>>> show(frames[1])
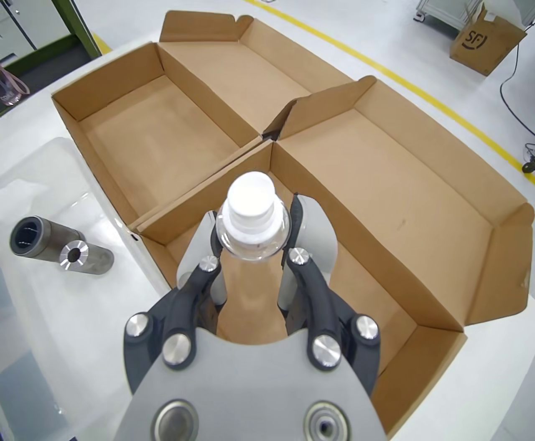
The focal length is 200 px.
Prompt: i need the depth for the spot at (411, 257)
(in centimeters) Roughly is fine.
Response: 22 cm.

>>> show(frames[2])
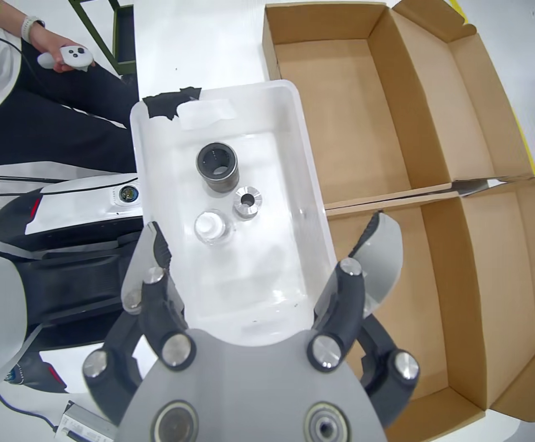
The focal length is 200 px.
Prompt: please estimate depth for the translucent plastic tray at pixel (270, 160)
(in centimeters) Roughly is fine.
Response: 33 cm.

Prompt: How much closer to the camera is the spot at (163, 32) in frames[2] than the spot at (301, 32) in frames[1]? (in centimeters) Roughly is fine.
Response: 127 cm.

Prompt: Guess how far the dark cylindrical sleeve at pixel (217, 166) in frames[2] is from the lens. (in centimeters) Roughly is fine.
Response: 29 cm.

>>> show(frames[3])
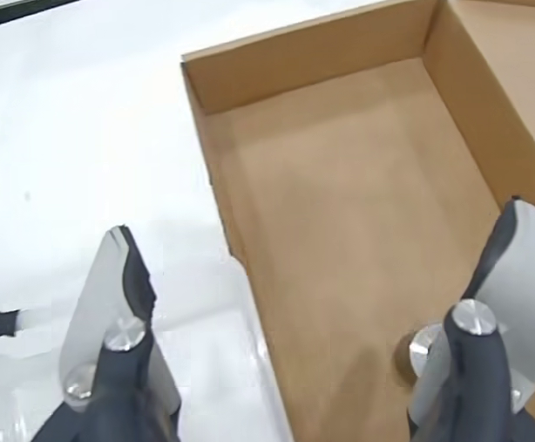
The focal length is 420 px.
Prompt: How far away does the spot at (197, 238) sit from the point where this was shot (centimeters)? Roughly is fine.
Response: 33 cm.

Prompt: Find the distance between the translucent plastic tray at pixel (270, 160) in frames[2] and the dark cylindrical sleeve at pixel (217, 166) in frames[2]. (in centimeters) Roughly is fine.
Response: 9 cm.

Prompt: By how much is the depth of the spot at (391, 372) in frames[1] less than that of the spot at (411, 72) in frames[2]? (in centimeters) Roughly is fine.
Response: 7 cm.

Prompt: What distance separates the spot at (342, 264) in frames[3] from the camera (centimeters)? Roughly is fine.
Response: 31 cm.

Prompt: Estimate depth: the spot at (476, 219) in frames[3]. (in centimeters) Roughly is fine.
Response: 31 cm.

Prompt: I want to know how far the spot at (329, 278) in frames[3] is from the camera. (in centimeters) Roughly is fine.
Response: 31 cm.

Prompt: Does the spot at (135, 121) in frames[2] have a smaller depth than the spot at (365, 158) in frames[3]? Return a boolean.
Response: True

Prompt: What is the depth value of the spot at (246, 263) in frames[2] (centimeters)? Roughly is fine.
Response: 30 cm.

